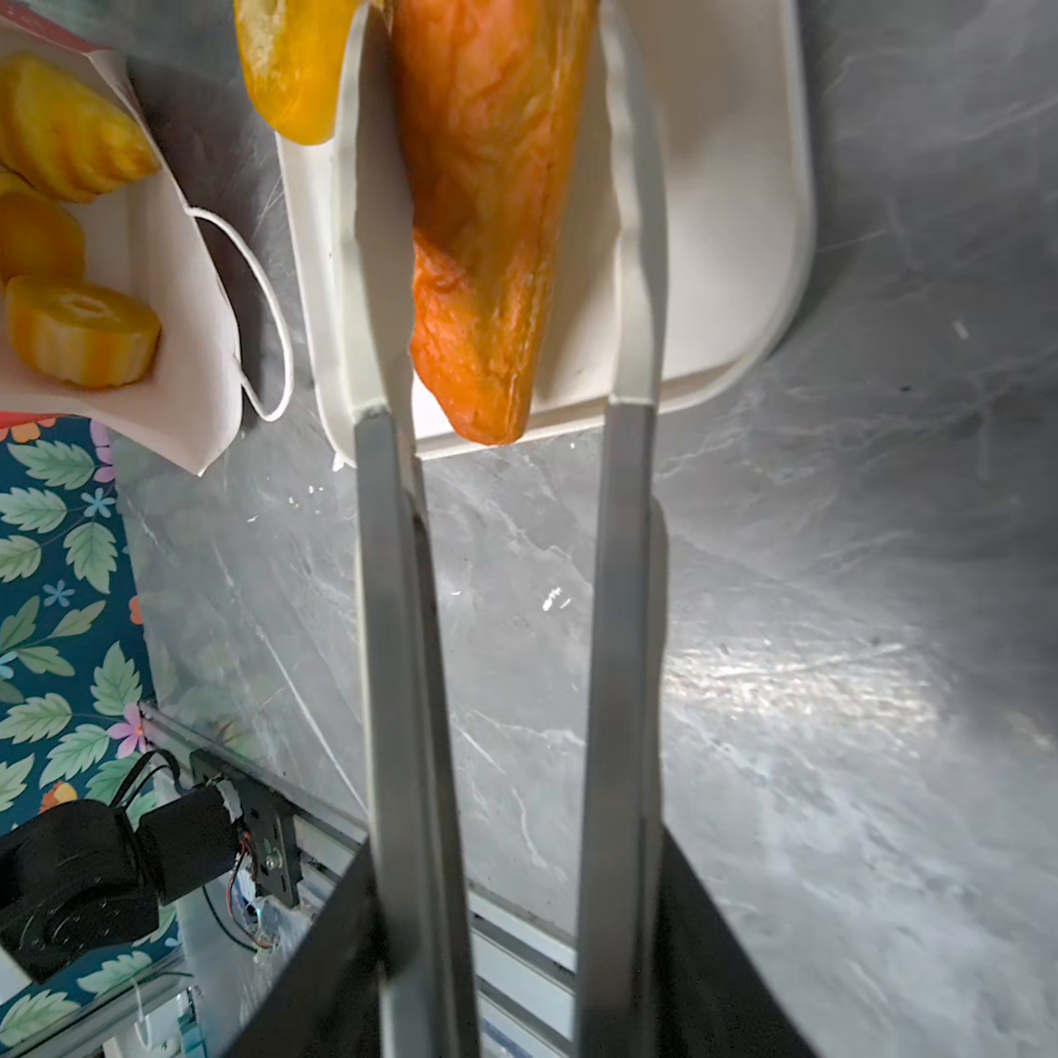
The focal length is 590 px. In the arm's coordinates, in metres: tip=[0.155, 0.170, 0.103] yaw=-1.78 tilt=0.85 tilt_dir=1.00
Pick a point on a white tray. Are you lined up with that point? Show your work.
White tray: pixel (725, 68)
Where the gripper would land if it went straight down: (766, 663)
Error right in the image ≈ -0.019 m
Error up in the image ≈ 0.138 m
Image right, in the arm's axes = (cos(yaw), sin(yaw)) = (cos(-1.78), sin(-1.78)) = (-0.208, -0.978)
Image up, in the arm's axes = (-sin(yaw), cos(yaw)) = (0.978, -0.208)
Move = error right · image right + error up · image up = -0.019 · (-0.208, -0.978) + 0.138 · (0.978, -0.208) = (0.139, -0.010) m
Goal = tip + move = (0.155, 0.170) + (0.139, -0.010) = (0.294, 0.160) m
Distance to move = √(0.139² + (-0.010)²) = 0.139 m
Lined up (within 0.02 m)? 0.139 ≥ 0.02, so no
